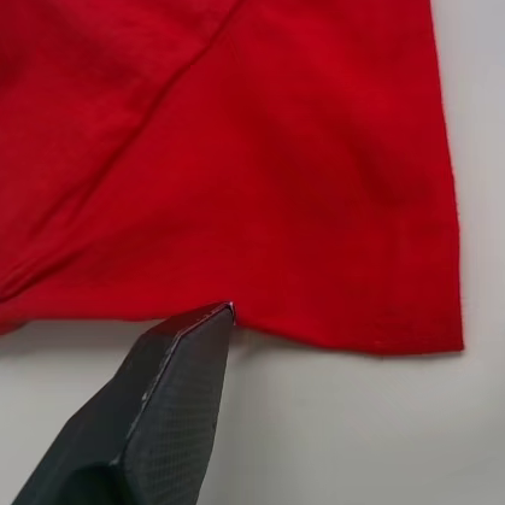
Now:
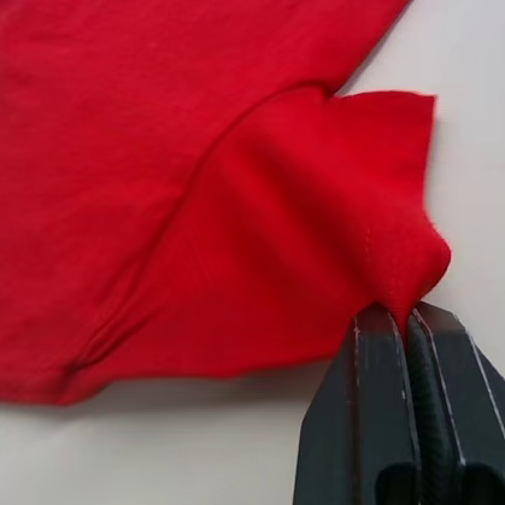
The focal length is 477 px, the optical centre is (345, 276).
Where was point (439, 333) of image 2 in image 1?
on the gripper
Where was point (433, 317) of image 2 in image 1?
on the gripper
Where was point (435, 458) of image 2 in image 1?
on the gripper
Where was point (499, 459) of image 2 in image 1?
on the gripper
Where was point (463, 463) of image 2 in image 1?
on the gripper
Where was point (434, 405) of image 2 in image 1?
on the gripper
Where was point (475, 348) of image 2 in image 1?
on the gripper
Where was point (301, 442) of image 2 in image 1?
on the gripper
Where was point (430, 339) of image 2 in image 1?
on the gripper
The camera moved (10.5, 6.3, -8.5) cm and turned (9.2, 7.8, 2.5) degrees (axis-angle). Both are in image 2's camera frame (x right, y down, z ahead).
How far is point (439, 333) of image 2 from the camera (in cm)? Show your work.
In image 1: it moves with the camera, so can't triangulate
Depth by eye ≈ 7.3 cm
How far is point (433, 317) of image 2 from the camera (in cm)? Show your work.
In image 1: it moves with the camera, so can't triangulate
Depth by eye ≈ 7.8 cm
